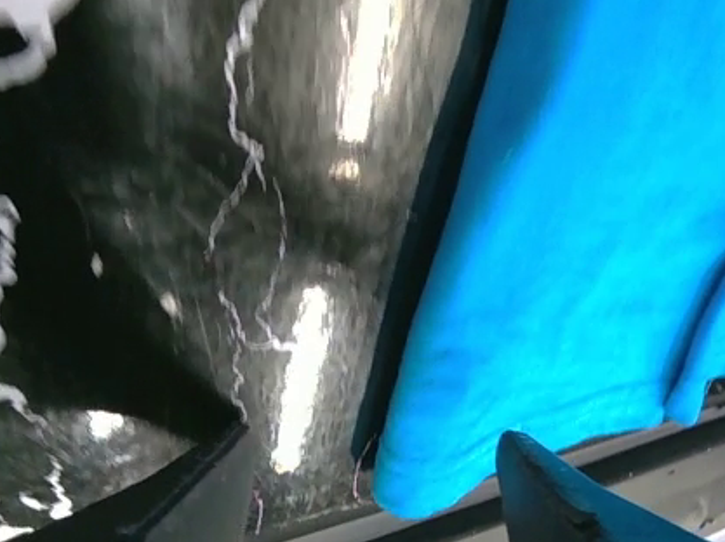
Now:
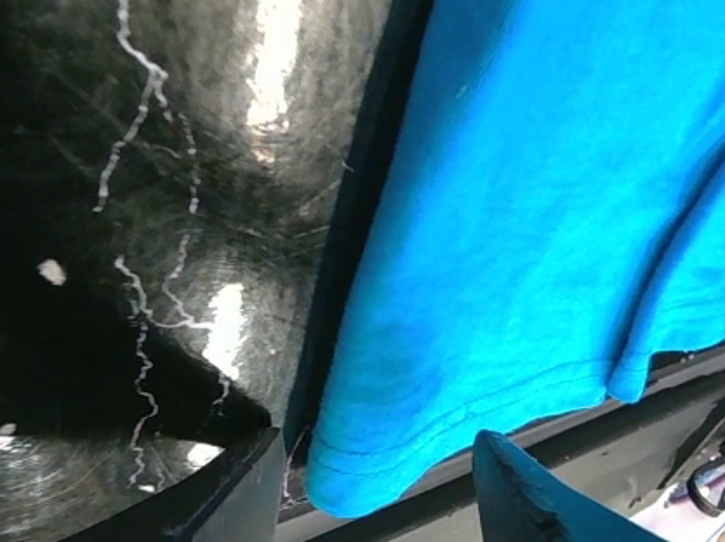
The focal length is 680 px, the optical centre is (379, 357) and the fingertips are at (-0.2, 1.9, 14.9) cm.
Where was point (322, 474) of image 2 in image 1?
[386, 477]
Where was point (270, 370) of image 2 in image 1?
[343, 386]
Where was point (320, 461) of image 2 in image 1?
[385, 466]
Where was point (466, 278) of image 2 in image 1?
[519, 308]
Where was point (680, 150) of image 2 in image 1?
out of view
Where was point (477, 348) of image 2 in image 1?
[531, 369]
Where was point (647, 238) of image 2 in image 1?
[702, 270]
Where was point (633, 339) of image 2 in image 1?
[690, 364]
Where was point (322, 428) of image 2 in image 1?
[387, 437]
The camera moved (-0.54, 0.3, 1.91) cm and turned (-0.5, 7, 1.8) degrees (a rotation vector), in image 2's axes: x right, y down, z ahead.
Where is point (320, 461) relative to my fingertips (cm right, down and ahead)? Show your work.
Match in image 1: (385, 466)
Lens distortion: small
Without the rotation = (385, 466) rotated by (0.5, -7, -1.8) degrees = (305, 462)
Shift in x = 305 - 320 = -15 px
Pixels from centre = 305 - 379 = -74 px
Depth = (focal length × move right - pixels from centre × move ahead) / shift = (680 × (-0.54) - (-74) × 1.91) / (-15) = (-367.2 - (-141.34)) / (-15) = -225.86 / (-15) = 15.1 cm
Right of the camera = (x - centre x) × depth / focal length = (320 - 379) × 15.1 / 680 = -1.3 cm
Down from the camera = (y - centre y) × depth / focal length = (461 - 357) × 15.1 / 680 = 2.3 cm
From the fingertips = (right, down, depth) - fingertips = (-1.3, 2.3, 15.1) - (-0.2, 1.9, 14.9) = (-1.1, 0.4, 0.2) cm
Is that point where the fingertips would close? yes
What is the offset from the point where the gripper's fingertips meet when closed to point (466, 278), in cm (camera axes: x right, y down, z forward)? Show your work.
Match in image 1: (519, 308)
Lens distortion: small
Without the rotation = (519, 308) rotated by (0.5, -7, -1.8) degrees = (433, 300)
Shift in x = 433 - 466 = -33 px
Pixels from centre = 433 - 379 = 54 px
Depth = (focal length × move right - pixels from centre × move ahead) / shift = (680 × (-0.54) - 54 × 1.91) / (-33) = (-367.2 - 103.14) / (-33) = -470.34 / (-33) = 14.3 cm
Right of the camera = (x - centre x) × depth / focal length = (466 - 379) × 14.3 / 680 = 1.8 cm
Down from the camera = (y - centre y) × depth / focal length = (278 - 357) × 14.3 / 680 = -1.7 cm
From the fingertips = (right, down, depth) - fingertips = (1.8, -1.7, 14.3) - (-0.2, 1.9, 14.9) = (2.0, -3.6, -0.6) cm
Is that point where the fingertips would close? no
